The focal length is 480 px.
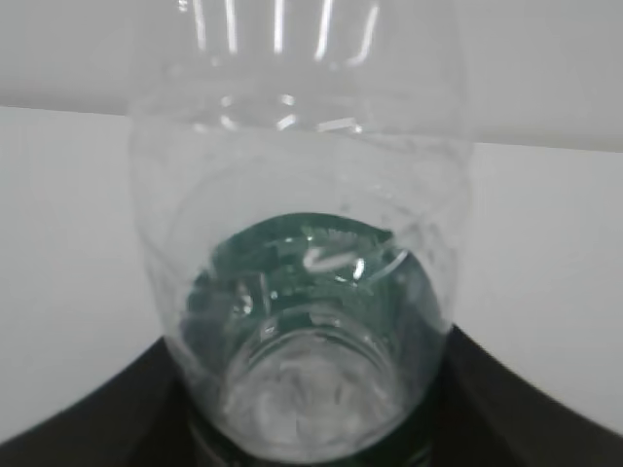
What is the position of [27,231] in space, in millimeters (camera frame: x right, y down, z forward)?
(-155, 8, 262)

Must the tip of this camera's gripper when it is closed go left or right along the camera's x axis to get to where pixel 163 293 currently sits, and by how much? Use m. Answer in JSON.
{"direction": "left", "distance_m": 0.068}

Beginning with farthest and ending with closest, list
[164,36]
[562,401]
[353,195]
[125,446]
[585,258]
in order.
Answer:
[164,36], [353,195], [585,258], [562,401], [125,446]

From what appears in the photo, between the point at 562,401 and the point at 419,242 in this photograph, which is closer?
the point at 562,401

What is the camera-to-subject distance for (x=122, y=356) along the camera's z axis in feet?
0.624

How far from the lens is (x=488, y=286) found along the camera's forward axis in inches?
8.58

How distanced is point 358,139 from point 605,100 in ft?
0.547

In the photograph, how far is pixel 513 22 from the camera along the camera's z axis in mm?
307

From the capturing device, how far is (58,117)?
38.9cm

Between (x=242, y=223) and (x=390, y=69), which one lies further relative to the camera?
(x=390, y=69)

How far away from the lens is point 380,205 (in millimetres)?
278

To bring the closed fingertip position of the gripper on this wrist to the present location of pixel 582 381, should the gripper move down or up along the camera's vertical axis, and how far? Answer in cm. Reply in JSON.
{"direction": "down", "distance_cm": 3.5}

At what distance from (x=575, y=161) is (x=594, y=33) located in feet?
0.262

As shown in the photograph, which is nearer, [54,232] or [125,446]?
[125,446]

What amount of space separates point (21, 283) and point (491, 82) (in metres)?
0.307

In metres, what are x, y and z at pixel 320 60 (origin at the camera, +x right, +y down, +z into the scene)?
(0.005, -0.113, 0.350)

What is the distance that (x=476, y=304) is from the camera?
0.209 metres

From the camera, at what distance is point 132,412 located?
0.234 ft

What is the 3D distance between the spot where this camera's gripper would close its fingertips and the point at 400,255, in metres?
0.126

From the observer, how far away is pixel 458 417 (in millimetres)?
80

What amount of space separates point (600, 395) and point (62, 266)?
23.8 centimetres

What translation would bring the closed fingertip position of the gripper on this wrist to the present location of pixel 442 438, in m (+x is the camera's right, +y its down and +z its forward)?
(0.025, 0.016, -0.032)

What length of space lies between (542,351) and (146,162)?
0.849 ft

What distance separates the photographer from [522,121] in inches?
13.58

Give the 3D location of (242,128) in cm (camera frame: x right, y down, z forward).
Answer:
(-5.4, -6.7, 36.7)

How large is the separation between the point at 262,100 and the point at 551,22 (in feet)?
0.675

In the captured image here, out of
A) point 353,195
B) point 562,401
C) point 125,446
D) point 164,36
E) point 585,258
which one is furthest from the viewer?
point 164,36
